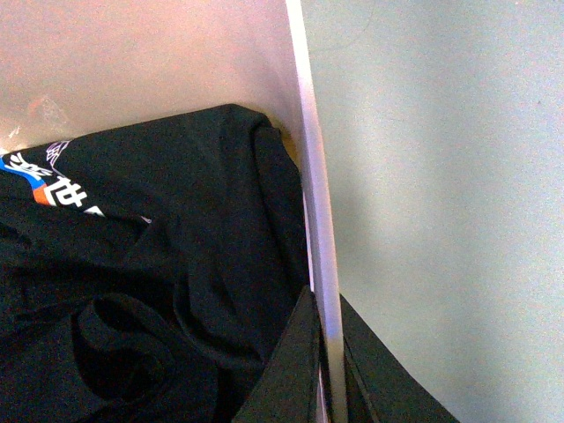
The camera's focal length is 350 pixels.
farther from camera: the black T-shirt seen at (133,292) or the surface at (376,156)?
the surface at (376,156)

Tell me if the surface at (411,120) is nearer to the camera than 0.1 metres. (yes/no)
No

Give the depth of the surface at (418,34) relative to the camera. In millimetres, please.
324 millimetres.

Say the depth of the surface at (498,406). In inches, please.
Looks like 12 inches.

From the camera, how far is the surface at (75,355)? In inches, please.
Somewhere near 8 inches.

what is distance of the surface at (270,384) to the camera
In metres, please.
0.07 metres from the camera.

